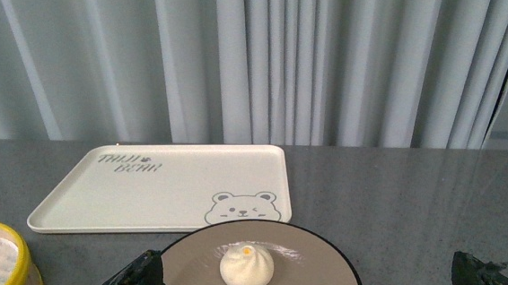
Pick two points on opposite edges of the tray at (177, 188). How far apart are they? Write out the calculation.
True span ≈ 38.1 cm
Edge pixels: (55, 189), (287, 189)
Apparent span = 287 − 55 = 232 px
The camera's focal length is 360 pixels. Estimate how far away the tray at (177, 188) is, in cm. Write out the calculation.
Distance = focal length × true span ÷ apparent span = 360 × 38.1 ÷ 232 = 59.1 cm
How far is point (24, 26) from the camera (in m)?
0.634
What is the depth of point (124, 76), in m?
0.686
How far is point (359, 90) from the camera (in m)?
0.693
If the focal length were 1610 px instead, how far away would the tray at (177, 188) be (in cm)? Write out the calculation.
Distance = focal length × true span ÷ apparent span = 1610 × 38.1 ÷ 232 = 264.4 cm
